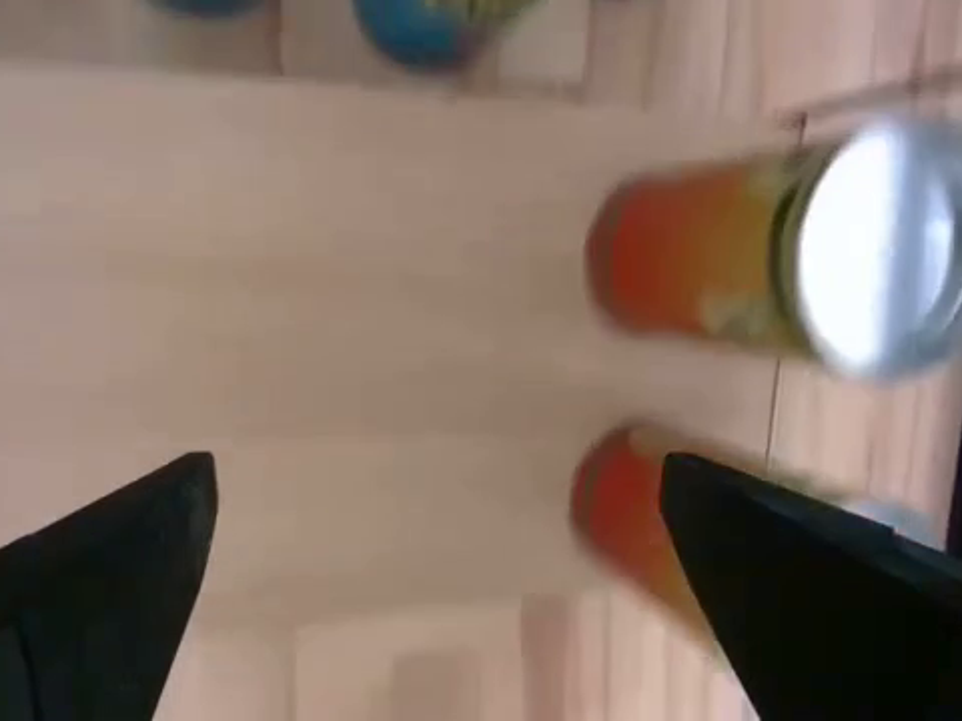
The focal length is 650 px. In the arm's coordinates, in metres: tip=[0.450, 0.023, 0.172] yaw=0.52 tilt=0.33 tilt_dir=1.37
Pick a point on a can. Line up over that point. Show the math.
Can: at (814, 251)
Spot straight below the gripper: (338, 372)
Gap right in the picture ≈ 0.106 m
Gap up in the picture ≈ 0.041 m
Picture right, in the arm's axes = (cos(yaw), sin(yaw)) = (cos(0.52), sin(0.52)) = (0.868, 0.497)
Picture up, in the arm's axes = (-sin(yaw), cos(yaw)) = (-0.497, 0.868)
Move = gap right × picture right + gap up × picture up = 0.106 × (0.868, 0.497) + 0.041 × (-0.497, 0.868) = (0.072, 0.088) m
New position = tip + move = (0.450, 0.023) + (0.072, 0.088) = (0.522, 0.111) m
Length of the move = √(0.072² + 0.088²) = 0.114 m
Lined up to begin with (within 0.02 m)? 0.114 ≥ 0.02, so no
